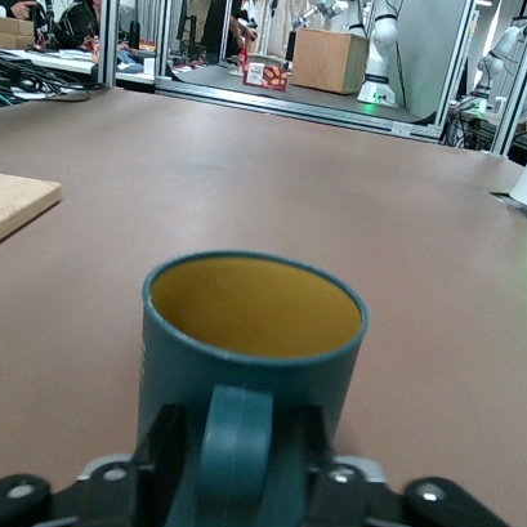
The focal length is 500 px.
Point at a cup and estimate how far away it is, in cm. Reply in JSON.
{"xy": [251, 334], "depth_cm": 21.3}
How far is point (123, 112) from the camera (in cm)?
109.5
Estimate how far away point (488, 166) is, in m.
1.210
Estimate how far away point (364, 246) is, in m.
0.529
